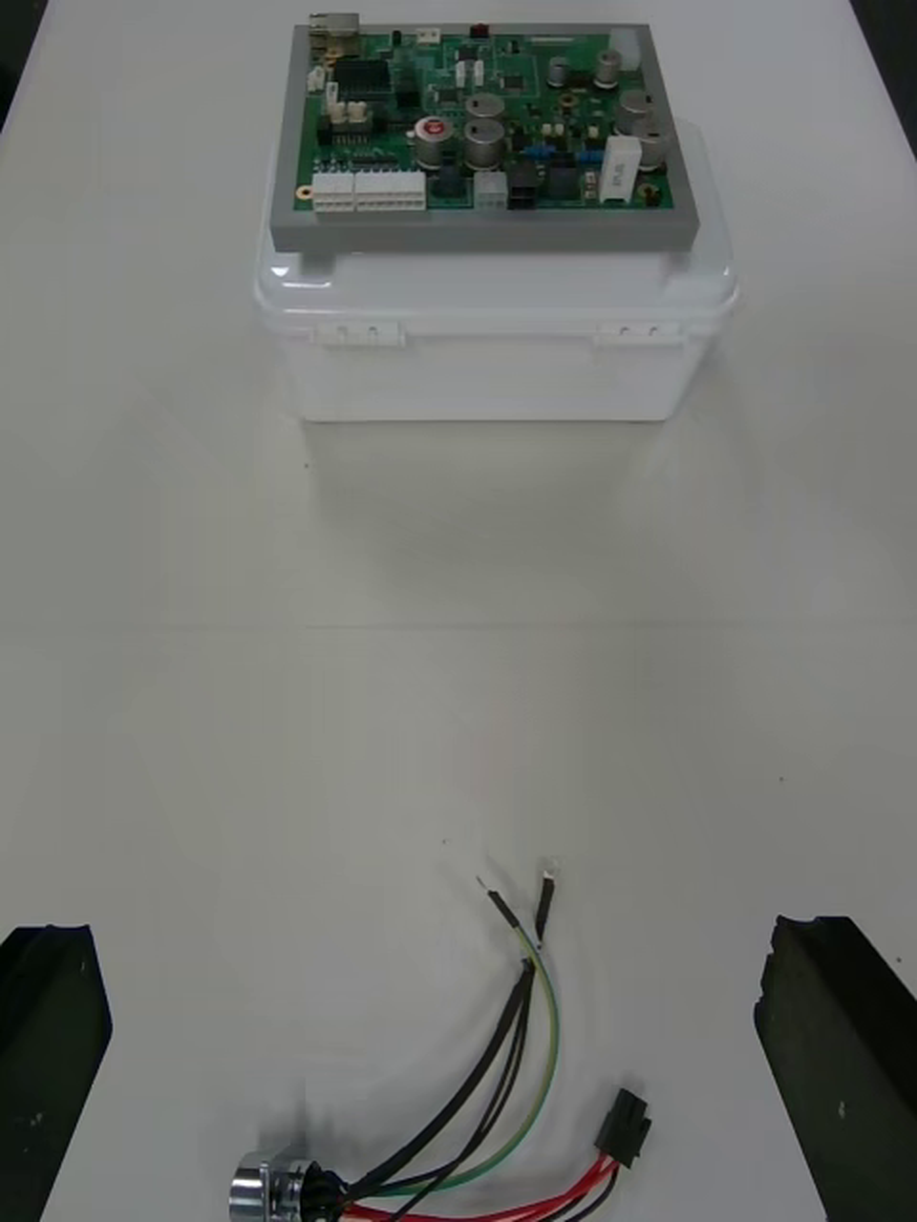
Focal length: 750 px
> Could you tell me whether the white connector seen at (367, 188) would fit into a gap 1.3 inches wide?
Yes.
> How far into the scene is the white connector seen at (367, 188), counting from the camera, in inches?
~13.0 inches.
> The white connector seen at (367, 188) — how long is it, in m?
~0.031 meters.
